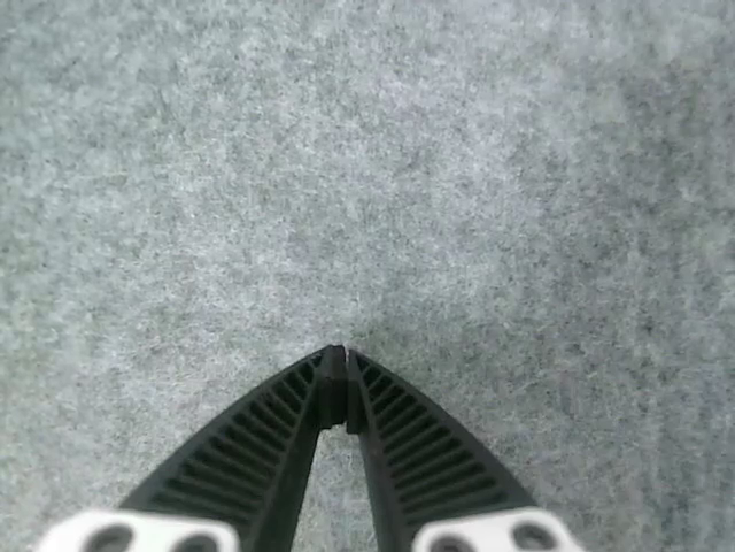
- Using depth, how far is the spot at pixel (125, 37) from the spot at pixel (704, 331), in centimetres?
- Roughly 17.8 cm in a straight line.
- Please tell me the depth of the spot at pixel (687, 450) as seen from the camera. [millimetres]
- Estimated at 133 mm.
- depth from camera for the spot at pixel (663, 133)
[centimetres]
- 14.2 cm, roughly.
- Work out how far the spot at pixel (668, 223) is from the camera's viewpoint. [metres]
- About 0.139 m.
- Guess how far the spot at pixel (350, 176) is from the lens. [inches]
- Approximately 5.6 in.
